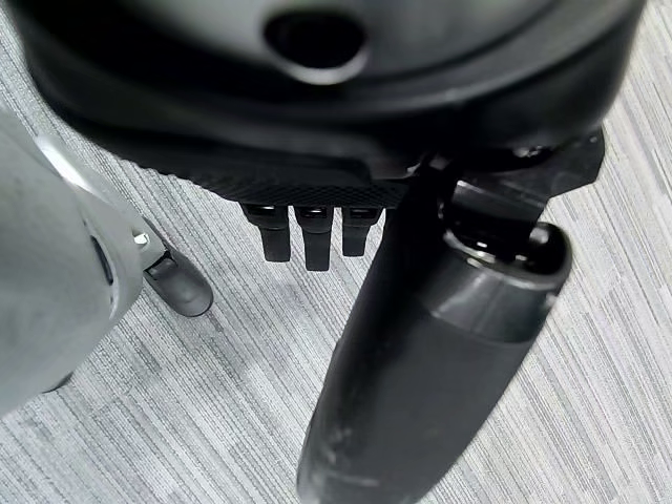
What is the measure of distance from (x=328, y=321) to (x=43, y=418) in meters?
0.465

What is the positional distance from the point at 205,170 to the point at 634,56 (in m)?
0.976

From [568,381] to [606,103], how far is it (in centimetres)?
84.7

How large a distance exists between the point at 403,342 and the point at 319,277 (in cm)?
52.5

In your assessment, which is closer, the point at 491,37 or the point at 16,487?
the point at 491,37

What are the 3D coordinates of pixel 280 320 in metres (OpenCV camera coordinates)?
(-0.126, 0.101, 0.573)

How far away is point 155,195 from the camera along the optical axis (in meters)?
0.509

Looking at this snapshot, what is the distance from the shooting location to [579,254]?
694 millimetres

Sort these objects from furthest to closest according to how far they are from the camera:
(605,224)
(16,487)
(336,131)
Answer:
(605,224)
(16,487)
(336,131)

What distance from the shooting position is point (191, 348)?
1.756 feet

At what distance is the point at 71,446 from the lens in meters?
0.502

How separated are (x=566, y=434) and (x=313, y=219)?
90.2 centimetres

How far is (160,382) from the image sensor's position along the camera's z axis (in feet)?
1.731

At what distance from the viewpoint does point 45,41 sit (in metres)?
0.050

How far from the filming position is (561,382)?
718 millimetres

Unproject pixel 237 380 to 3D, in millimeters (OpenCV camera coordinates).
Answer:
(-199, 203, 562)

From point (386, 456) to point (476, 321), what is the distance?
4.1 centimetres

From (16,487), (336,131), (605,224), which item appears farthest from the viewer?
(605,224)

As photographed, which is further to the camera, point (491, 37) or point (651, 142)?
point (651, 142)

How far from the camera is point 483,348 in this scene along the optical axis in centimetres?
6.2

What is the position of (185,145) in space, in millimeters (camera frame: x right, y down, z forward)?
(-33, -24, 64)

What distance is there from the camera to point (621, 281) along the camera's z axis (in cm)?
73.5

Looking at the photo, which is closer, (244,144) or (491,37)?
(491,37)
